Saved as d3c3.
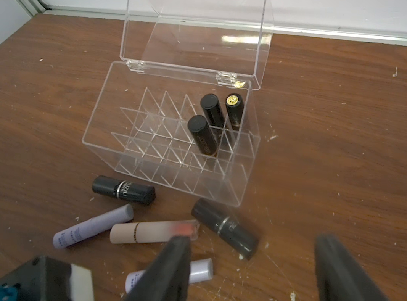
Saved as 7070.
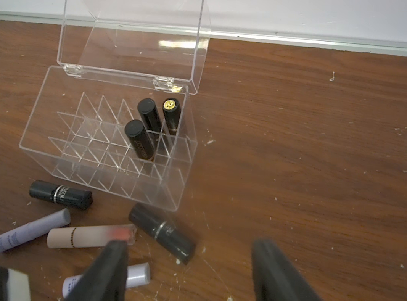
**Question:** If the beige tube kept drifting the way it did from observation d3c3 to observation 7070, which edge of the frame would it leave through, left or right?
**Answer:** left

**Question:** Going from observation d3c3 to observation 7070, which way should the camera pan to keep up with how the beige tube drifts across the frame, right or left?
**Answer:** left

